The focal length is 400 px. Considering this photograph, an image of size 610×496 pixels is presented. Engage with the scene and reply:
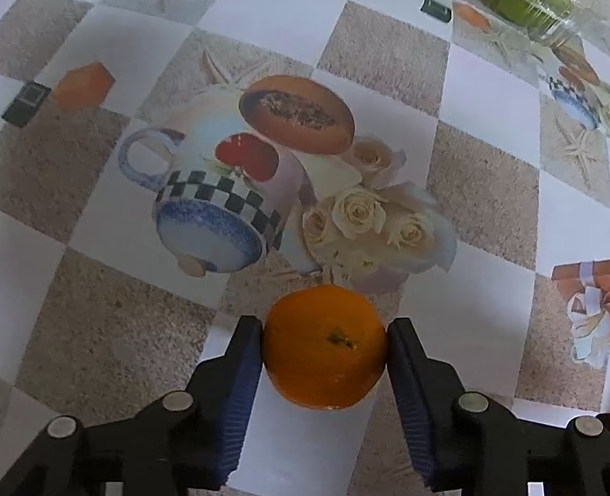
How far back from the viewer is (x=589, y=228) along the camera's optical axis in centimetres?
18.4

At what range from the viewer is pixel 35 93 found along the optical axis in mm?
150

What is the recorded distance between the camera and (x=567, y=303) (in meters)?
0.168

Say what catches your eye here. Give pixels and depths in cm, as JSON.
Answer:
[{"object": "orange", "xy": [323, 346], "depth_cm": 10.9}]

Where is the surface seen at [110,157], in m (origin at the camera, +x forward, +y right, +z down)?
(0.149, -0.082, -0.037)

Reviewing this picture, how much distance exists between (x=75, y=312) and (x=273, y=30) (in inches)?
6.37

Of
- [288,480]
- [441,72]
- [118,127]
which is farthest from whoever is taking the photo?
[441,72]

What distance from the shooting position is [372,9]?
0.200 metres

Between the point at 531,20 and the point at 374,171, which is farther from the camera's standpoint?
the point at 531,20

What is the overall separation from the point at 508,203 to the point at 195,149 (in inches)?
5.88

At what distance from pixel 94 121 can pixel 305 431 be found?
6.08 inches

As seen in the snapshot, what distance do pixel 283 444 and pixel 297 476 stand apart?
0.55 inches

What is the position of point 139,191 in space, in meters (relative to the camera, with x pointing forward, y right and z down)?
(0.148, -0.066, -0.022)

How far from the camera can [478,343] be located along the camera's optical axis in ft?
0.507

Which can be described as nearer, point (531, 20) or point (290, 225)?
point (290, 225)

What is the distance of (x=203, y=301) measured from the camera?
14.1cm

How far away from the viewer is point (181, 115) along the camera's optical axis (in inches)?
6.27

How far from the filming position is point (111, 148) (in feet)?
0.492
